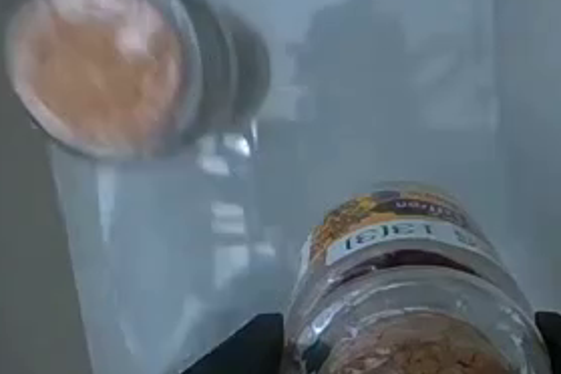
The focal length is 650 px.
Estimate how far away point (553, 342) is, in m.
0.093
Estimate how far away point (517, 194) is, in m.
0.173
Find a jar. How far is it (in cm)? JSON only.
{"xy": [417, 362], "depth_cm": 8.7}
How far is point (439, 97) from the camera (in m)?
0.176
